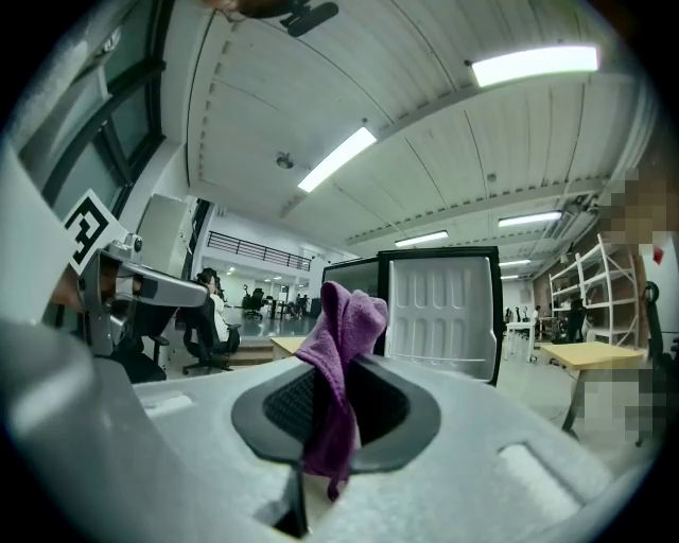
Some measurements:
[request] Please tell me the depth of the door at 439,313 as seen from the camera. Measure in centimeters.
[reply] 44.8 centimeters.
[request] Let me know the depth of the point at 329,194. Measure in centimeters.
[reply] 261.8 centimeters.
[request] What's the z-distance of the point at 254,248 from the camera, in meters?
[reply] 4.488 meters.
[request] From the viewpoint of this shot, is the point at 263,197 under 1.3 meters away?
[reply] No.
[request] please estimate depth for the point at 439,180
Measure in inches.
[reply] 77.5 inches.
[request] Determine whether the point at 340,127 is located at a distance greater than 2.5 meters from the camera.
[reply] No.
